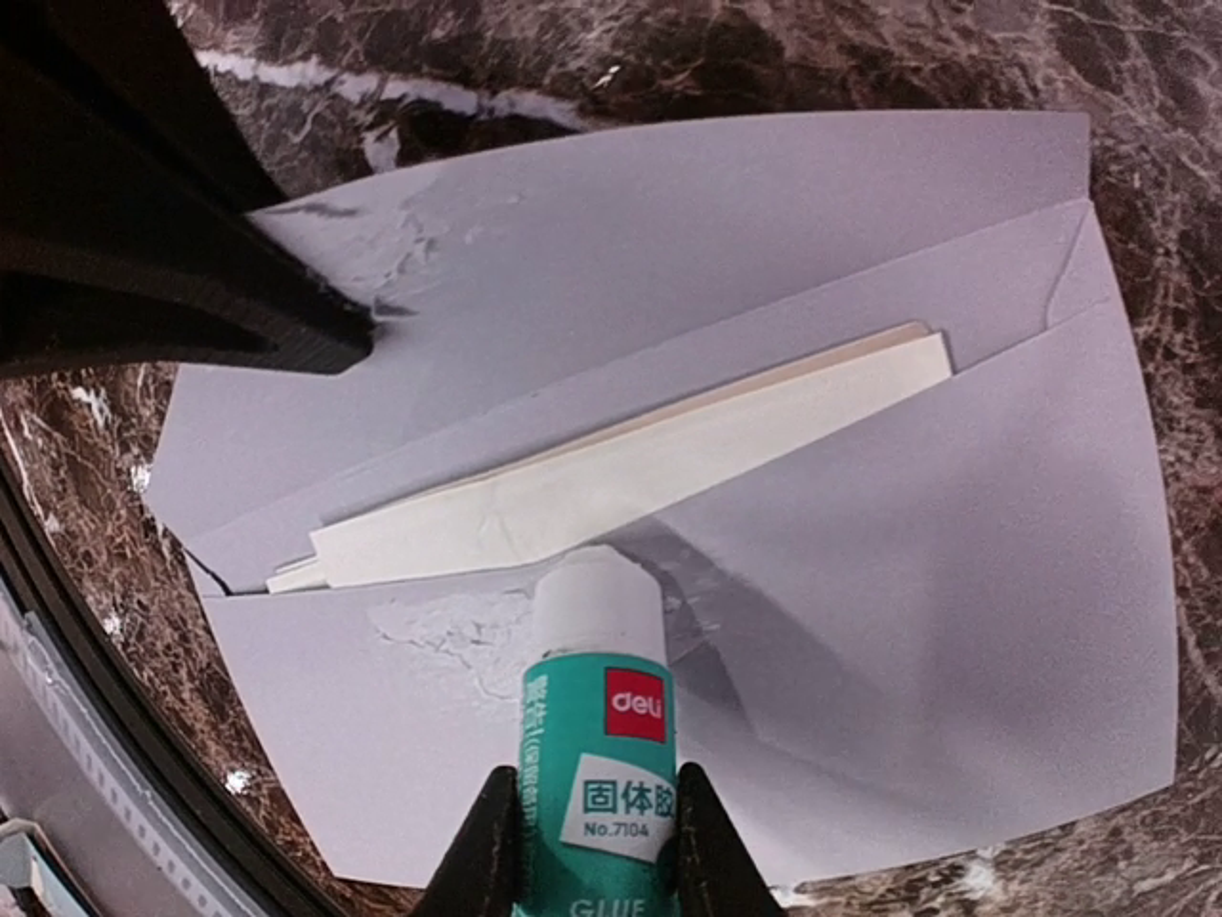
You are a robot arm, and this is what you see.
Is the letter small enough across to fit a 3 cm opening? yes
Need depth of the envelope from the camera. 9.7 cm
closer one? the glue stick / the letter the glue stick
